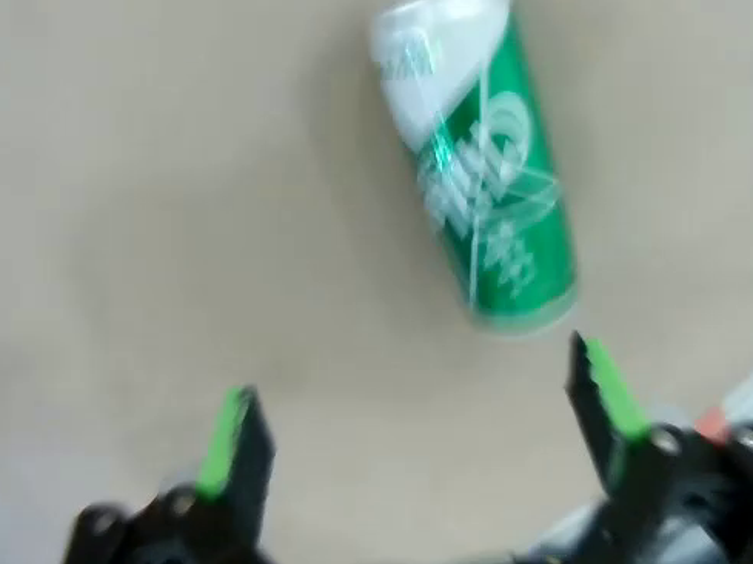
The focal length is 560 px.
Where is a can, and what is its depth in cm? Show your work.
Position in the image: (481, 156)
Edges: (415, 169), (545, 136)
Size in the image = sqrt((545 - 415)**2 + (169 - 136)**2) = 134 px
True size ~ 5.0 cm
Depth = focal length * true size / size in the image = 560 * 5.0 / 134 = 20.9 cm
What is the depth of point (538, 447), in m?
0.32
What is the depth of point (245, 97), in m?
0.22
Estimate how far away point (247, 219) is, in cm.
24.6
